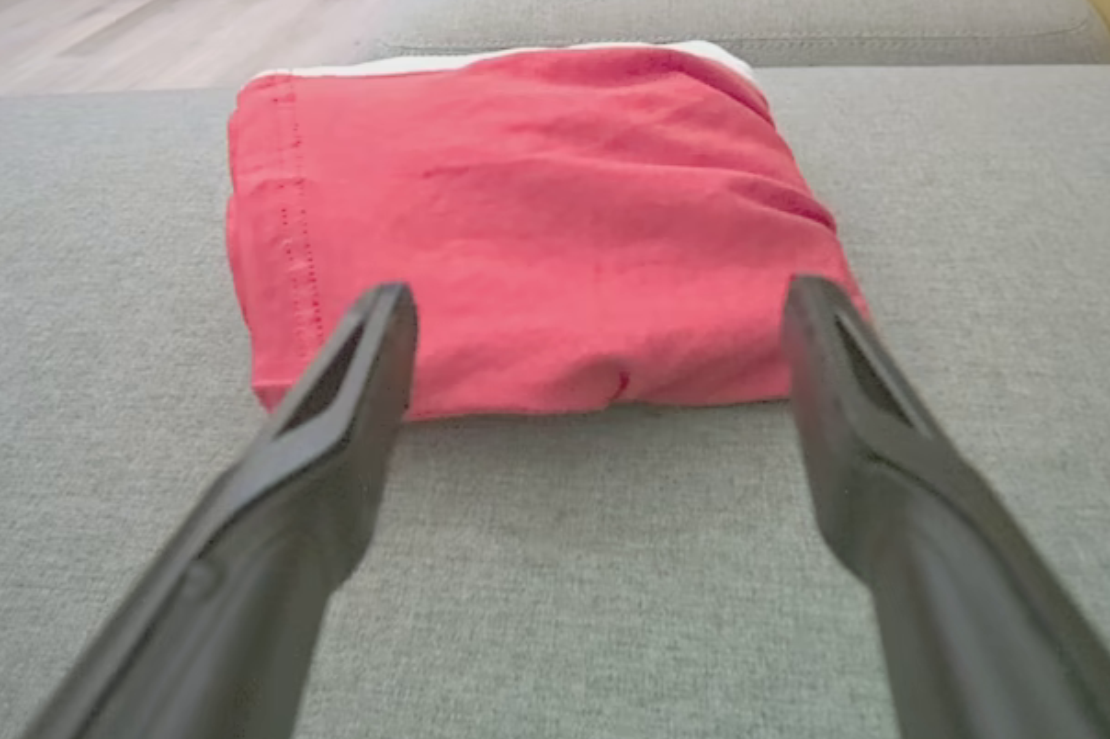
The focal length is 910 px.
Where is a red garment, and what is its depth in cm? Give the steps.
Location: (565, 184)
Endpoints: (228, 247), (830, 216)
Size in pixels = √((830 - 228)² + (247 - 216)²) = 603 px
Actual size ≈ 16.6 cm
Distance = focal length · actual size / size in pixels = 910 · 16.6 / 603 = 25.1 cm
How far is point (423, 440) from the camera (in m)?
0.237
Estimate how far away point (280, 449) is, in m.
0.083
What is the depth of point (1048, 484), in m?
0.214
